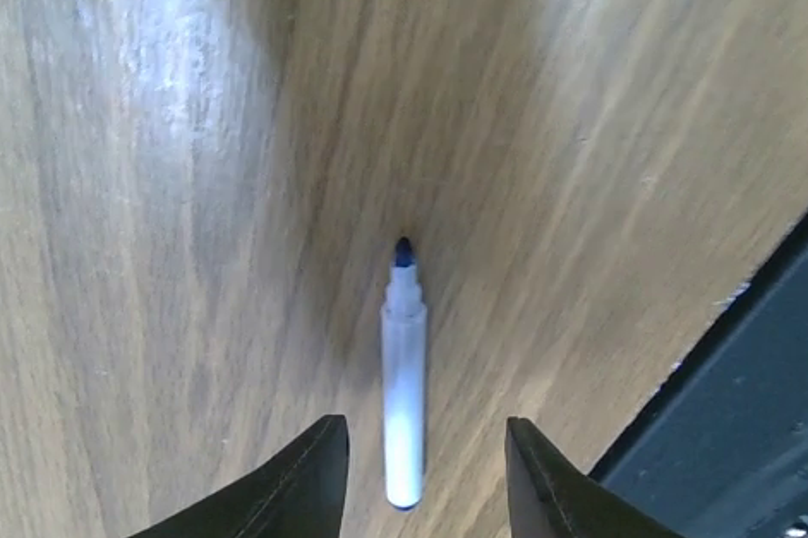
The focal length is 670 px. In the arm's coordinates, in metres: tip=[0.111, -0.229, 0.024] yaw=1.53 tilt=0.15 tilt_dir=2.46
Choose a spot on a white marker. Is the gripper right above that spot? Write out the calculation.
White marker: pixel (405, 310)
Going straight down, the gripper lands at: (423, 402)
Gap right in the picture: about -0.002 m
Gap up in the picture: about 0.028 m
Picture right, in the arm's axes = (cos(yaw), sin(yaw)) = (cos(1.53), sin(1.53)) = (0.041, 0.999)
Picture up, in the arm's axes = (-sin(yaw), cos(yaw)) = (-0.999, 0.041)
Move = gap right * picture right + gap up * picture up = -0.002 * (0.041, 0.999) + 0.028 * (-0.999, 0.041) = (-0.028, -0.001) m
Target = tip + move = (0.111, -0.229) + (-0.028, -0.001) = (0.083, -0.230) m
Length of the move = sqrt((-0.028)^2 + (-0.001)^2) = 0.028 m
Lined up (within 0.02 m)? 0.028 >= 0.02, so no
